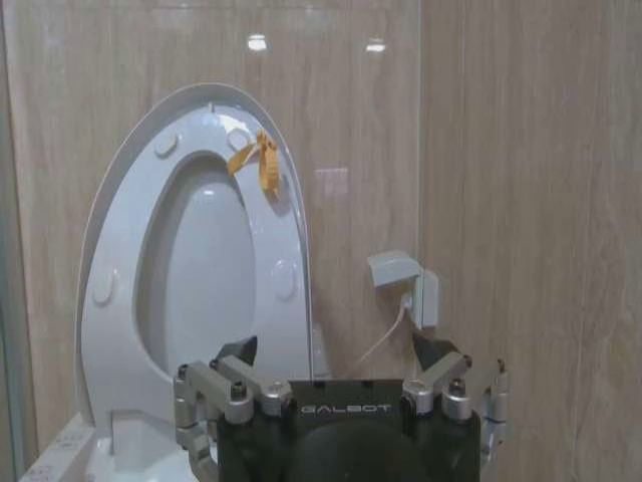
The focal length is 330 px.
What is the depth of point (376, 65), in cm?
86.1
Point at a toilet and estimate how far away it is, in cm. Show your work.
Location: (195, 265)
Edges: (81, 271), (311, 329)
Size in the image = √((311 - 81)² + (329 - 271)²) = 237 px
Physical size ≈ 38.4 cm
Distance from the camera = focal length · physical size / size in the image = 330 · 38.4 / 237 = 53.5 cm
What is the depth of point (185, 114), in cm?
59.5
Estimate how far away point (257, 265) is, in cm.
53.1
